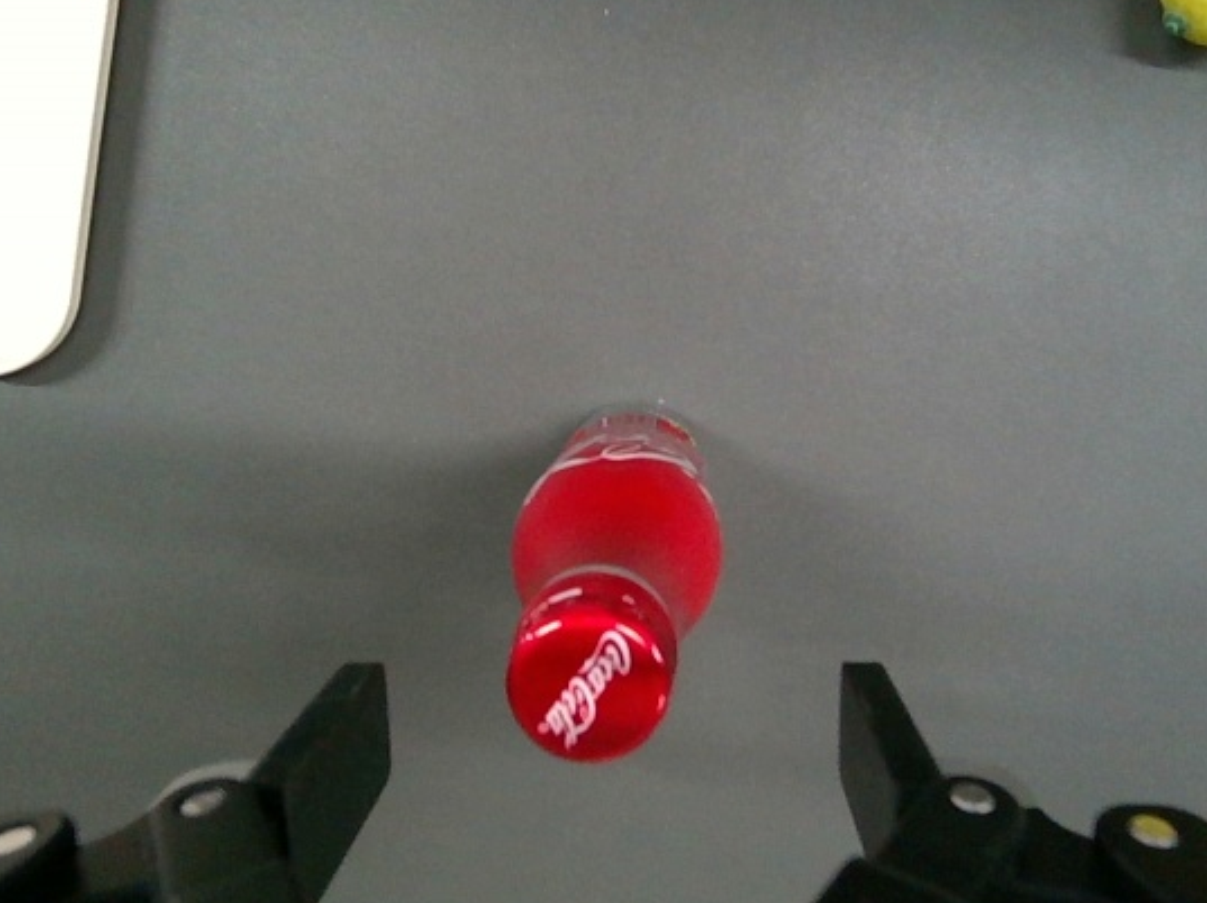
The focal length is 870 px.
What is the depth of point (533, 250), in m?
0.313
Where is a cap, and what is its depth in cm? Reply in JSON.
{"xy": [594, 648], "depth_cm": 13.7}
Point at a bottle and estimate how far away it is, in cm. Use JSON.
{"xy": [614, 535], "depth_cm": 17.7}
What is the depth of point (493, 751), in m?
0.331
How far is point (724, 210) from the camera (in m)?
0.313
